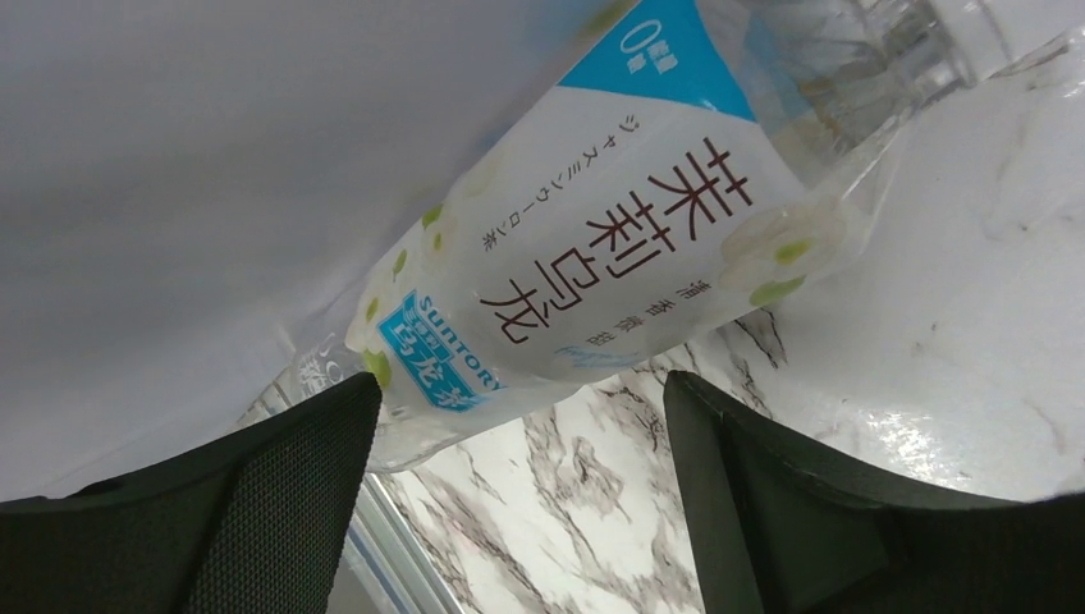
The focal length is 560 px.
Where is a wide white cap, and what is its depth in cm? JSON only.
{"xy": [999, 28], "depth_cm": 10.1}
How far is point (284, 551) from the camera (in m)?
0.094
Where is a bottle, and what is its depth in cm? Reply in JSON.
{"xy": [676, 191], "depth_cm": 9.0}
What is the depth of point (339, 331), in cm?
16.3
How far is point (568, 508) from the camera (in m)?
0.221
